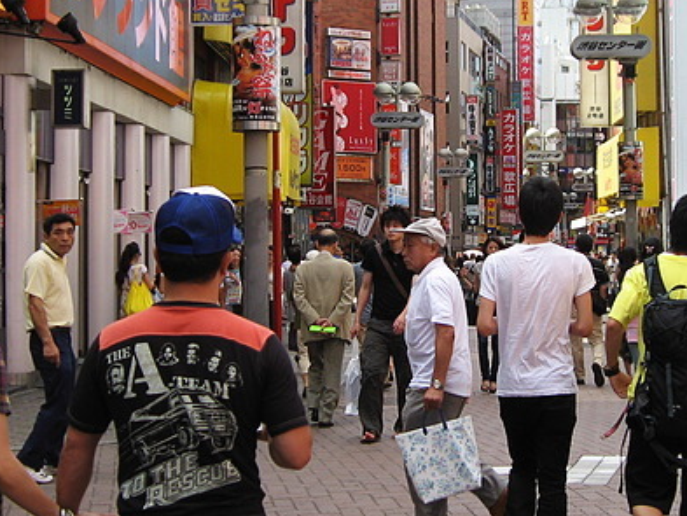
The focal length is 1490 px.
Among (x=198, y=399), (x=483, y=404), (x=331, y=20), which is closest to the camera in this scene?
(x=198, y=399)

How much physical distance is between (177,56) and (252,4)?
13.2m

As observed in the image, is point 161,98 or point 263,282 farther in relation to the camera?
point 161,98

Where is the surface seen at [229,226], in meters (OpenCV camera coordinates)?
(-0.30, -0.08, 3.93)

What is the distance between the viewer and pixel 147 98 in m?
26.1

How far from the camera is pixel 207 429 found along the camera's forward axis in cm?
377

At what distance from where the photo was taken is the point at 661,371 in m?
6.47

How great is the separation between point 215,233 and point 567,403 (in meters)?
3.25

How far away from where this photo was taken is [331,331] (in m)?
13.3

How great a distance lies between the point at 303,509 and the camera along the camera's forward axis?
9323mm

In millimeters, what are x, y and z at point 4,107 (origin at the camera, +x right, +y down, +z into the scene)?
(-3977, -1769, 17615)

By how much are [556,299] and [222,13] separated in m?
11.4

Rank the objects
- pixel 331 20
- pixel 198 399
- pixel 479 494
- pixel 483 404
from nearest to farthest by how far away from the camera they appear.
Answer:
pixel 198 399 → pixel 479 494 → pixel 483 404 → pixel 331 20

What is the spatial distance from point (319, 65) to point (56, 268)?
56806 mm

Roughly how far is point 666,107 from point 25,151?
39555 millimetres

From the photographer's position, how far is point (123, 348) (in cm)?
385

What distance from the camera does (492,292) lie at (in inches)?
279

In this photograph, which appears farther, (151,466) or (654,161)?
(654,161)

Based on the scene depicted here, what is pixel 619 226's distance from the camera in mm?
59264

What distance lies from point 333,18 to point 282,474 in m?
64.0

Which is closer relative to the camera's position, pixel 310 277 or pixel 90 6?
pixel 310 277

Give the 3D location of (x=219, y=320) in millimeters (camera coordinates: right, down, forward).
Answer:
(-317, 160, 3846)

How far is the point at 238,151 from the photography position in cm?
3063
